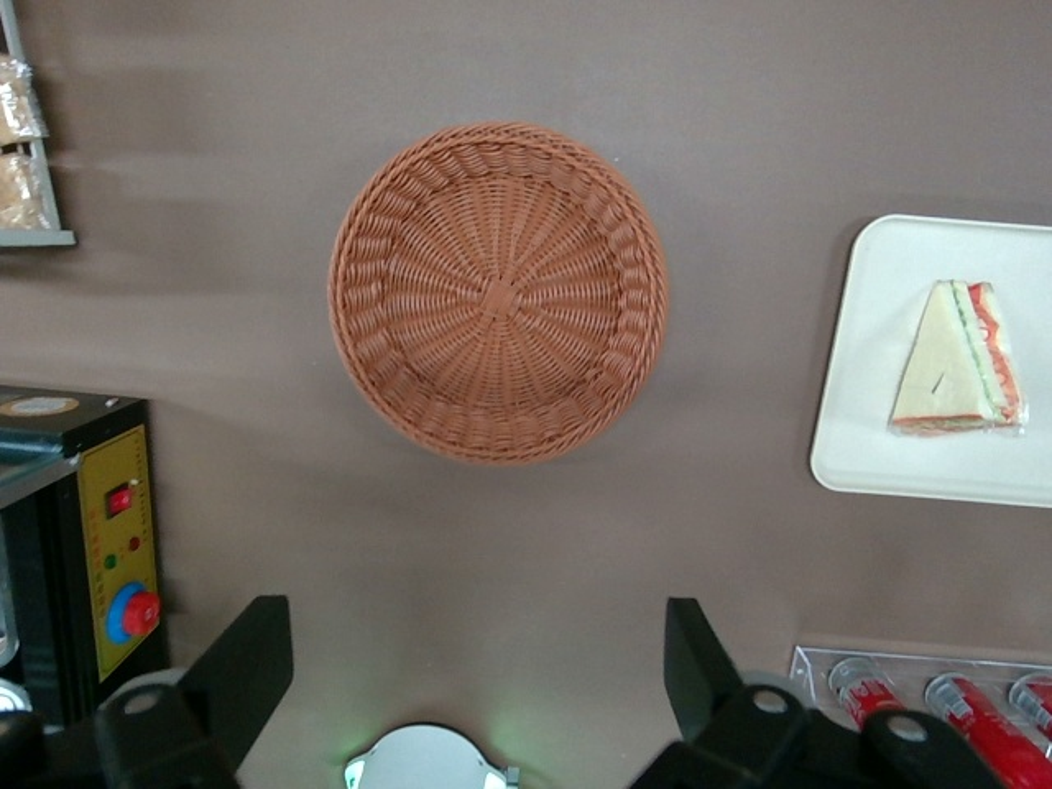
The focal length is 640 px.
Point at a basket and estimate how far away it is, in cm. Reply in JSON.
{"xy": [498, 293], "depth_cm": 59.2}
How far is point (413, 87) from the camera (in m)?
0.56
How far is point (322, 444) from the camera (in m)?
0.65
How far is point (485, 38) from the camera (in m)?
0.55
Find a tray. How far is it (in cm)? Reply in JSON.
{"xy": [888, 413], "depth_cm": 61.9}
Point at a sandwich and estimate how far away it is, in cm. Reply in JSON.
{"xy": [957, 362], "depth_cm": 59.2}
